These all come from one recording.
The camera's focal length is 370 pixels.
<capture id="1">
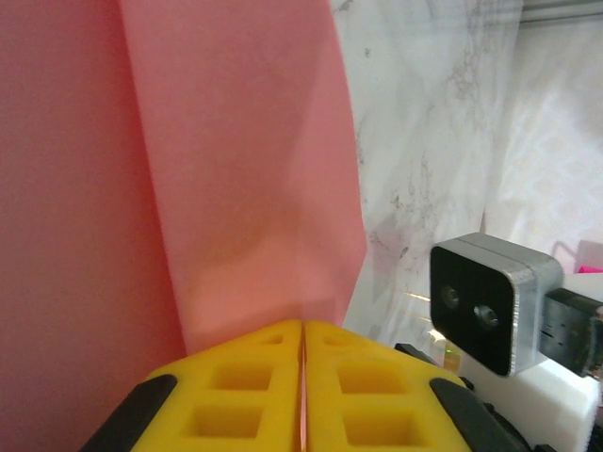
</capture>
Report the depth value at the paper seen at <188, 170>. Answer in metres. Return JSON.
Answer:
{"value_m": 0.070}
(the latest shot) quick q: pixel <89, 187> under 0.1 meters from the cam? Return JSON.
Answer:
{"value": true}
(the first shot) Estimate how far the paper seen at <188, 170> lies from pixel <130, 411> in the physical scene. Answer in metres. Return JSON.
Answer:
{"value_m": 0.042}
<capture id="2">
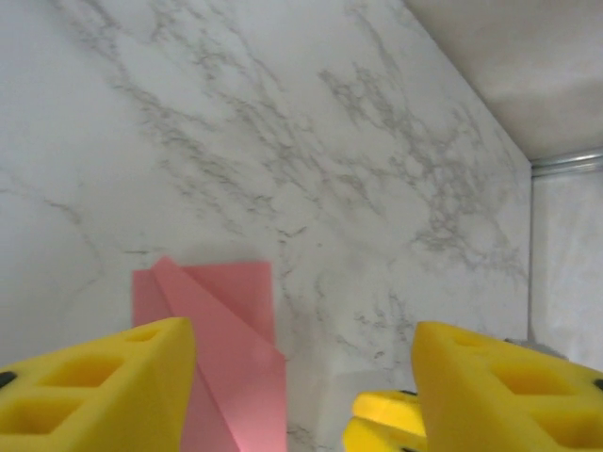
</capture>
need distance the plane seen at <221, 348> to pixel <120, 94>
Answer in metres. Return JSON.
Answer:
{"value_m": 0.164}
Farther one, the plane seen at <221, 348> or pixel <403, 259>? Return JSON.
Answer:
{"value": "pixel <403, 259>"}
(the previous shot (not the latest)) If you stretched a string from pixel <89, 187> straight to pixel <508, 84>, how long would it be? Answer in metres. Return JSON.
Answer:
{"value_m": 0.698}
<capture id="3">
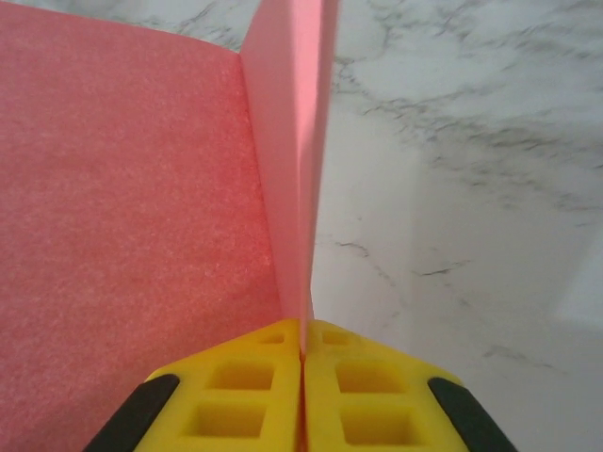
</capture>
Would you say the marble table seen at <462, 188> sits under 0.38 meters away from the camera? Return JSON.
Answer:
{"value": true}
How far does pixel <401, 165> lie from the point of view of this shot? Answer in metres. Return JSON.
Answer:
{"value_m": 0.189}
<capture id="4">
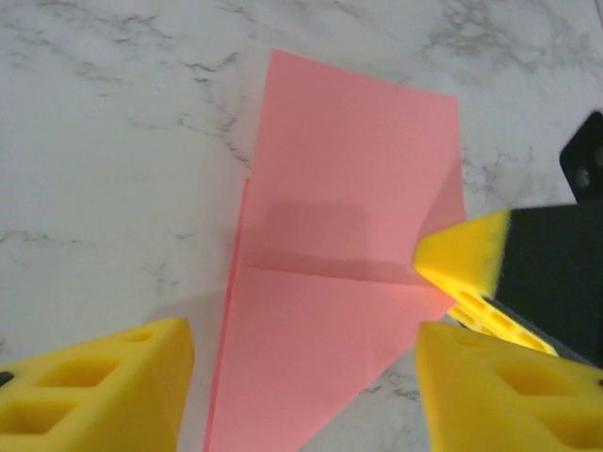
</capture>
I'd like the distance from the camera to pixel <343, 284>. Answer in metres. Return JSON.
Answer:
{"value_m": 0.149}
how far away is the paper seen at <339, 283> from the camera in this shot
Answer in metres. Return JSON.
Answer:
{"value_m": 0.149}
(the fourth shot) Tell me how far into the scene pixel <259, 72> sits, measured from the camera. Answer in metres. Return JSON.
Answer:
{"value_m": 0.189}
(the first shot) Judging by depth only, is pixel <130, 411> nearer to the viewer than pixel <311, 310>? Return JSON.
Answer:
{"value": true}
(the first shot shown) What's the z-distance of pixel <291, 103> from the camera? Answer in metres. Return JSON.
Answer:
{"value_m": 0.083}
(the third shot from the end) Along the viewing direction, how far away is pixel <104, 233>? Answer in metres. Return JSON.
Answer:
{"value_m": 0.196}
